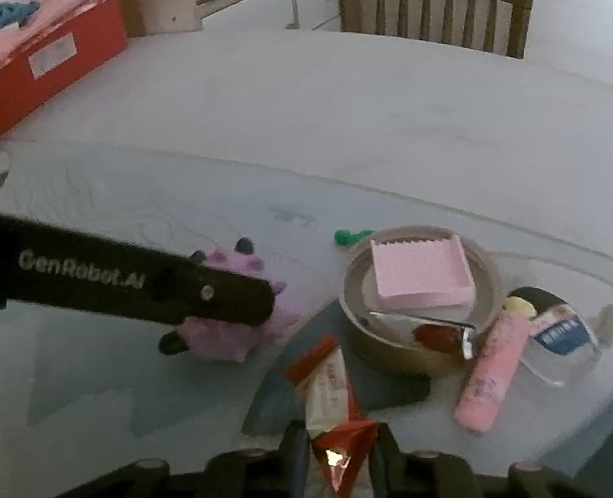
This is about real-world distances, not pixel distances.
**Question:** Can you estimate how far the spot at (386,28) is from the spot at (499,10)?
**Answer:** 11.2 inches.

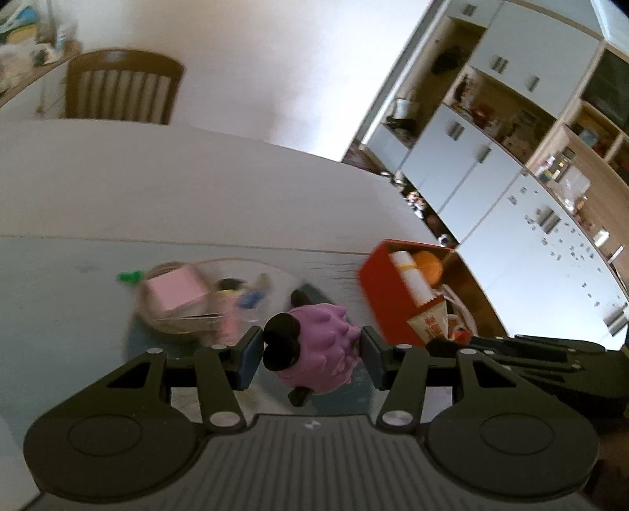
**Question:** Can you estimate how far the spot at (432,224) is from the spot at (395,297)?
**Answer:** 90.9 inches.

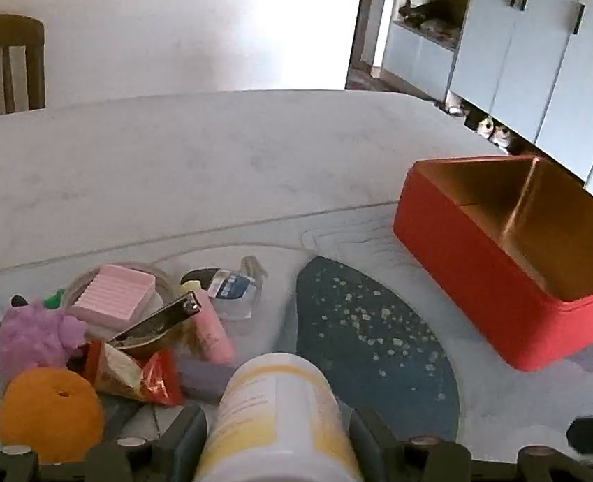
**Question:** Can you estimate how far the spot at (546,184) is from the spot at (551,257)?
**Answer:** 3.0 inches.

